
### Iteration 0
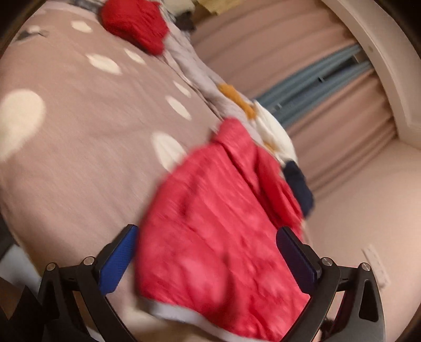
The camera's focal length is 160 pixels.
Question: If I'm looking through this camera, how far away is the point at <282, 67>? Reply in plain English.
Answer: Depth: 107.5 centimeters.

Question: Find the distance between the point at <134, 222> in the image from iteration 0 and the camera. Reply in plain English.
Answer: 9.9 centimeters, roughly.


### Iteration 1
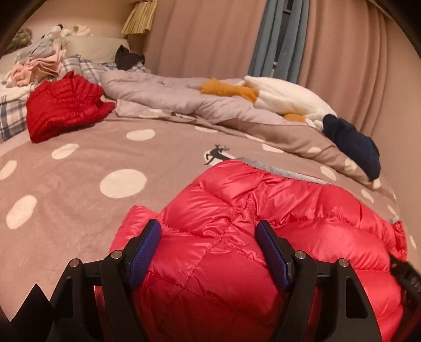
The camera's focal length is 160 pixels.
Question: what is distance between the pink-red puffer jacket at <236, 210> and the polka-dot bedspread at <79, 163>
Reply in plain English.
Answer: 26.3 centimeters

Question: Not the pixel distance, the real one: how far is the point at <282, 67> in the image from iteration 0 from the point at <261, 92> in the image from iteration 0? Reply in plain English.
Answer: Just about 32.6 centimeters.

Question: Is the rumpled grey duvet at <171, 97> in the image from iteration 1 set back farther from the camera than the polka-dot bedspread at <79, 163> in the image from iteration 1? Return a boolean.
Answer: True

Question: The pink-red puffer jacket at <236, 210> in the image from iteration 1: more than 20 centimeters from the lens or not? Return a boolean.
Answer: False

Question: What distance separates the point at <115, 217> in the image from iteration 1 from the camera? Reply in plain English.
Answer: Roughly 15.3 centimeters from the viewpoint.

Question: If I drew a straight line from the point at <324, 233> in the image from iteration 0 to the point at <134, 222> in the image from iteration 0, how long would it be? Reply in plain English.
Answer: approx 150.7 centimeters

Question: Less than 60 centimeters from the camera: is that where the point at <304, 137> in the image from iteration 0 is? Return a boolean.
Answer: False

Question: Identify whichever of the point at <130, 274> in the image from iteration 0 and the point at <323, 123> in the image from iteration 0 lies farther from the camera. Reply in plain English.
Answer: I'd go with the point at <323, 123> in the image from iteration 0.

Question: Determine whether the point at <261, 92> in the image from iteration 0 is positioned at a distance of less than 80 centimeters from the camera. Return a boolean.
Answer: False

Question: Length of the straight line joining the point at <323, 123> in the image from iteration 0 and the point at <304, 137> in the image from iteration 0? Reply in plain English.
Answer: It comes to 24.8 centimeters.

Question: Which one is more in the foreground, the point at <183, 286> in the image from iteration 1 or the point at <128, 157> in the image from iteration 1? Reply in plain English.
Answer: The point at <183, 286> in the image from iteration 1.

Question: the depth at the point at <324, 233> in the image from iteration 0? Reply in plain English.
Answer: Its depth is about 110.1 centimeters.

